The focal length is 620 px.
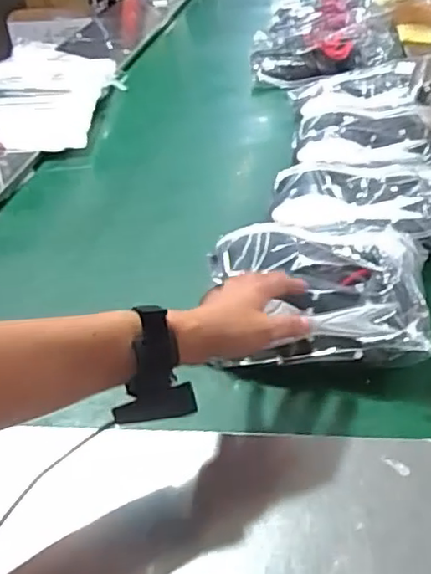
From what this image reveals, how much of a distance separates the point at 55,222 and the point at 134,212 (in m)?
0.13

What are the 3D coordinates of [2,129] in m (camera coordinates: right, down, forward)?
(-0.460, -0.345, 1.414)

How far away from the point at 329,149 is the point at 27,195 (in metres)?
0.56

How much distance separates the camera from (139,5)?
8.785 feet

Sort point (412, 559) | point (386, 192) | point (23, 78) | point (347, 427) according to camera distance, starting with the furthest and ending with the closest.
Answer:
point (23, 78) → point (386, 192) → point (347, 427) → point (412, 559)

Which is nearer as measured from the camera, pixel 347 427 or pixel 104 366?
pixel 104 366

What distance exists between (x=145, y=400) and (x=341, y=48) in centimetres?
136.5

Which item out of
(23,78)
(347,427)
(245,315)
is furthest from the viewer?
(23,78)

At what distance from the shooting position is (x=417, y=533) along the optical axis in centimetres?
50.2

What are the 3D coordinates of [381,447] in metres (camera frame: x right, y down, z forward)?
(0.161, 0.155, 0.580)

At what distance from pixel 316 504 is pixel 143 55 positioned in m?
1.66

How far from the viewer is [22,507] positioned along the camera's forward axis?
531 mm

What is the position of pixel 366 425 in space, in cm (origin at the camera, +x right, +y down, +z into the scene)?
(16.2, 14.9, 64.6)

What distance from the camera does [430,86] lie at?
1.33 m

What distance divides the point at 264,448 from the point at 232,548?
111 mm

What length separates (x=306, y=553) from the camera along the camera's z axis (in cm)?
49.9

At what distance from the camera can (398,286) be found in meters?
0.67

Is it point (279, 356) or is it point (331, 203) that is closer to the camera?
point (279, 356)

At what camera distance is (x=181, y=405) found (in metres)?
0.55

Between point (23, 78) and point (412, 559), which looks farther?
point (23, 78)

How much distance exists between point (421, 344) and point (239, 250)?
0.27 meters

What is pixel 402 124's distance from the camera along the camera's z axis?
3.599 ft

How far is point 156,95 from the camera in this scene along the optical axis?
167.4 centimetres
